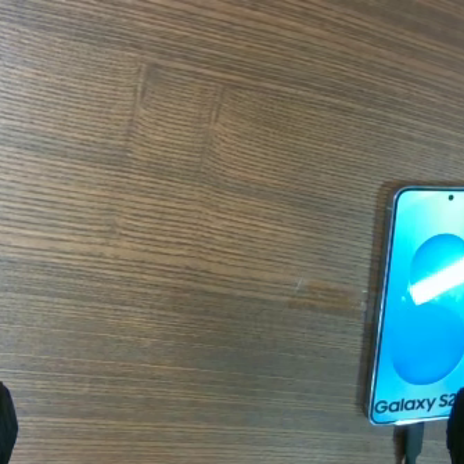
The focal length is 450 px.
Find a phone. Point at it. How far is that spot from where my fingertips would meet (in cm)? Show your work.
Where the fingertips would meet: at (234, 409), depth ~ 9.5 cm
Phone: at (446, 216), depth ~ 25.1 cm
Forward = object depth - fingertip depth = 25.1 - 9.5 = 15.6 cm
Right of the fingertips ~ 11.7 cm
Down from the fingertips ~ -5.3 cm
Distance = sqrt(forward**2 + right**2 + down**2) = sqrt(15.6**2 + 11.7**2 + (-5.3)**2) = 20.2 cm
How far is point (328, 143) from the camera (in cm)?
23.5
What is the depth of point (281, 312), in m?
0.250
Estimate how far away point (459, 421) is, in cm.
9.2
